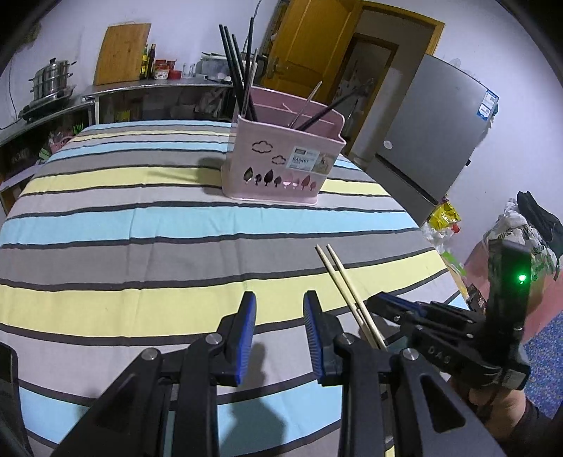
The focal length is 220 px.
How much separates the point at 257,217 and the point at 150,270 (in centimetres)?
14.0

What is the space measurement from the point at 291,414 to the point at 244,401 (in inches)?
1.47

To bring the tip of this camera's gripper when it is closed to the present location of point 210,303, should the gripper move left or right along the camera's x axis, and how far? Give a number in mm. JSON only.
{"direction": "left", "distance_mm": 57}

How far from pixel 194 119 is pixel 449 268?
5.990 feet

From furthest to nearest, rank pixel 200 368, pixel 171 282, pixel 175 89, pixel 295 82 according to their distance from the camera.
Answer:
pixel 295 82 → pixel 175 89 → pixel 171 282 → pixel 200 368

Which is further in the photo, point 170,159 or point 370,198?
point 370,198

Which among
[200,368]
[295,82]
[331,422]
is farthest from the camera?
[295,82]

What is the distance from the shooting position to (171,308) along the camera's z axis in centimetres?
15.7

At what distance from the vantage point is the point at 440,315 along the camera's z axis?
0.531 ft

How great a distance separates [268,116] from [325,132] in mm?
89

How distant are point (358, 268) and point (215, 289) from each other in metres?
0.171

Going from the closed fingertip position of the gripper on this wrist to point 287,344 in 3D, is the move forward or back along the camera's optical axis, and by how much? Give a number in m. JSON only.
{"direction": "forward", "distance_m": 0.037}

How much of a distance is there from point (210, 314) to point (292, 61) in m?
1.798

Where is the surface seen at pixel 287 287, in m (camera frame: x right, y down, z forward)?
(0.009, 0.044, 0.208)

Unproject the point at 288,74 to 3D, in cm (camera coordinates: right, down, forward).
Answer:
(7.9, -130.5, 131.6)

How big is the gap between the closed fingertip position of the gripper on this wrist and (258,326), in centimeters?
5.7

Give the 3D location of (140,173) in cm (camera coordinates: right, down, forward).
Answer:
(-19.8, -9.8, 25.4)

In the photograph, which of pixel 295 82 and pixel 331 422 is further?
pixel 295 82

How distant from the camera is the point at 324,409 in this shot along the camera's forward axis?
0.133m

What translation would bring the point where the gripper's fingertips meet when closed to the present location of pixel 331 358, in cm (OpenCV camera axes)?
(2.1, 1.0, -5.8)

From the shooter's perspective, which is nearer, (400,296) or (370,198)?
(400,296)

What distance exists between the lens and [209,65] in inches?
41.94

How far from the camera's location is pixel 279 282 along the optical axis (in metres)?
0.209

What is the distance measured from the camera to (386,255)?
0.290m

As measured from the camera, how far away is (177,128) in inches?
16.19

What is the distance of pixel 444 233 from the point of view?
3.602 feet

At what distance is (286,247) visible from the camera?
243mm
